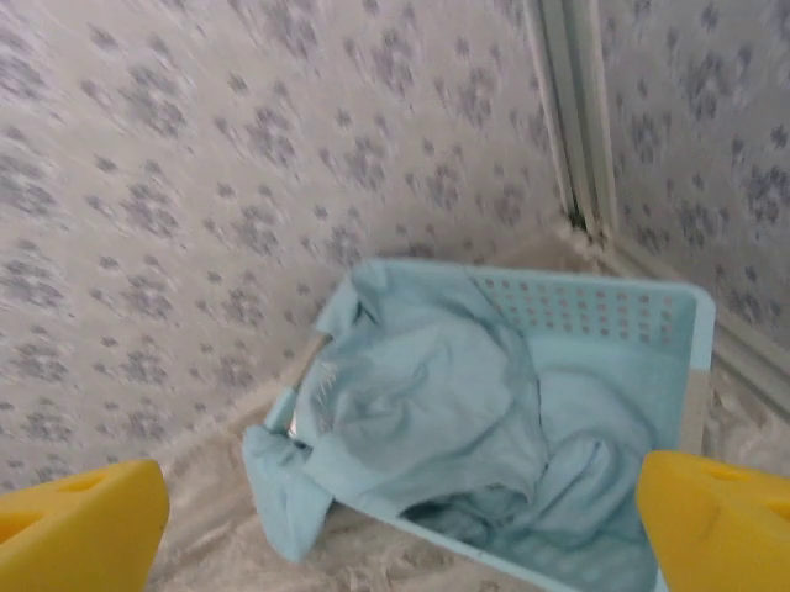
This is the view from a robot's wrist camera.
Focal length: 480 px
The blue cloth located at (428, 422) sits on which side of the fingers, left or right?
I'm going with right.
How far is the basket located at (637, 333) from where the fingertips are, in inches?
I estimate 13.4in.
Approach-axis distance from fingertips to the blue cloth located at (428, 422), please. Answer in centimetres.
Looks like 21.7cm.
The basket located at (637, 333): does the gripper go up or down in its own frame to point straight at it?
Move the gripper down.
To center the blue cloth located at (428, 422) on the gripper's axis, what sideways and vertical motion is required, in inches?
Shift 0.9in to the right and 6.6in down.
